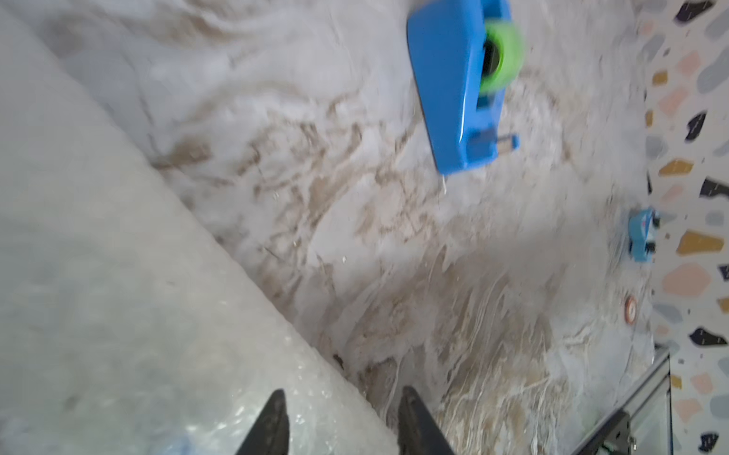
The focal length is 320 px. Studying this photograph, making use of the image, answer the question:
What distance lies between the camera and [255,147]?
0.175 meters

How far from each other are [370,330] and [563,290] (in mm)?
277

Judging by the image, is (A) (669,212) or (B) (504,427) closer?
(B) (504,427)

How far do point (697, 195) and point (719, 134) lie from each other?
0.300 ft

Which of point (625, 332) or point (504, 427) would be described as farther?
point (625, 332)

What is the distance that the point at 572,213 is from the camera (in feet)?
1.313

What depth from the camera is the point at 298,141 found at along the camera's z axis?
190 millimetres

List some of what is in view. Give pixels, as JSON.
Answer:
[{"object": "bubble wrap", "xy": [39, 249]}]

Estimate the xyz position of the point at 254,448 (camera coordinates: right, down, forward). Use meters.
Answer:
(-0.025, 0.046, 0.070)

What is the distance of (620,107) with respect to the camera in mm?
486

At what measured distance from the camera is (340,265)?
20.8 cm

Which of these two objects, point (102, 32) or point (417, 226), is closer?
point (102, 32)

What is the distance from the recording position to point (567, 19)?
391 mm

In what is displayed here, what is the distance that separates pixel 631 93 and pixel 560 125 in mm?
238

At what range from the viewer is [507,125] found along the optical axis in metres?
0.320

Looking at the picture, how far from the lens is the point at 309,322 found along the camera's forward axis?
0.640 feet

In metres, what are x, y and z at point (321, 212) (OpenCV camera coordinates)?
(-0.028, -0.008, 0.200)

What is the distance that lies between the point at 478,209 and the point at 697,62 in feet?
1.817
